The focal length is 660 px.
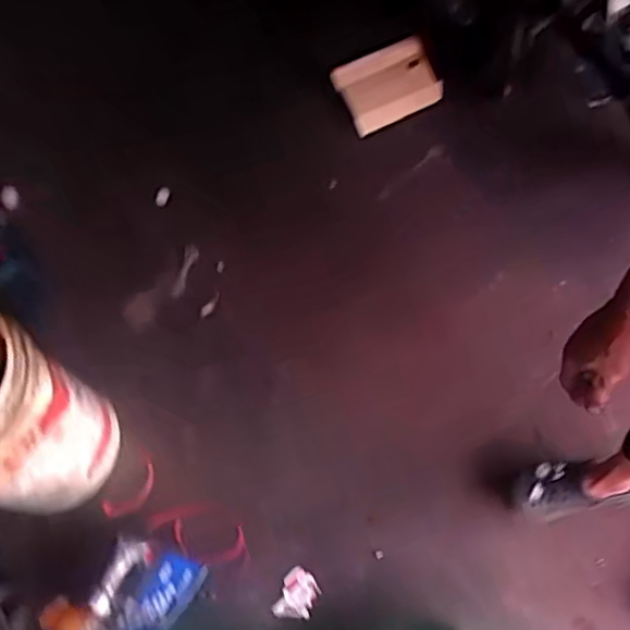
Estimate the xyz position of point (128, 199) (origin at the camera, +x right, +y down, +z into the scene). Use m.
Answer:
(-0.382, -0.233, 1.670)

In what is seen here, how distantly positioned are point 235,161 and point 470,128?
51.6 centimetres

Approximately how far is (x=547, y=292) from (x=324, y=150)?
1.979 ft

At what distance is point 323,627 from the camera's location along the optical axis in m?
1.151

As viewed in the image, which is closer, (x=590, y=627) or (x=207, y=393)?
(x=590, y=627)

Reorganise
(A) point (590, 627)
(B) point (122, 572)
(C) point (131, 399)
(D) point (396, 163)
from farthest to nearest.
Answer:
(D) point (396, 163), (C) point (131, 399), (B) point (122, 572), (A) point (590, 627)

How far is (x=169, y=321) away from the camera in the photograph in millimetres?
1522

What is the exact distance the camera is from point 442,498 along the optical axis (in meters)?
1.238

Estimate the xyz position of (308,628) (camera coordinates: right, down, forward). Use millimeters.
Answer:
(-13, 574, 1157)

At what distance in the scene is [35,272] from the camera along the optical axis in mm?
1570

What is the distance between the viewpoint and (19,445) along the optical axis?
122.9 cm

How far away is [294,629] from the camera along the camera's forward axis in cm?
115.9

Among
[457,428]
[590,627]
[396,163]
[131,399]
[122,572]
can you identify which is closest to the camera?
[590,627]

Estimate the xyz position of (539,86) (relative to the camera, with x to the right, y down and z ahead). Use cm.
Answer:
(46.7, -45.8, 137.9)

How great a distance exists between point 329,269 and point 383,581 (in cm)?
71.9

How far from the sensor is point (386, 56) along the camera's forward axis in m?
1.531

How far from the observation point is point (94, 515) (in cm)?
139.3

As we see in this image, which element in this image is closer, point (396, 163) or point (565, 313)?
point (565, 313)

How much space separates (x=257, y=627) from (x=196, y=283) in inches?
29.11

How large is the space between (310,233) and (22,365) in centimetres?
64.4

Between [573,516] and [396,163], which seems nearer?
[573,516]

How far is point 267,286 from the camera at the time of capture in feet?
5.150

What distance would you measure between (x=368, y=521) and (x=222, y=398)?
427 millimetres
